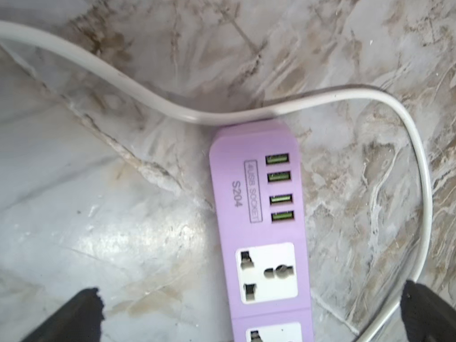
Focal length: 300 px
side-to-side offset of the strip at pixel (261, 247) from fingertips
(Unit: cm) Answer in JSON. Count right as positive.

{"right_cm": 0.5}

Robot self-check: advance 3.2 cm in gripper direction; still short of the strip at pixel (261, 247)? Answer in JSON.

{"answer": true}

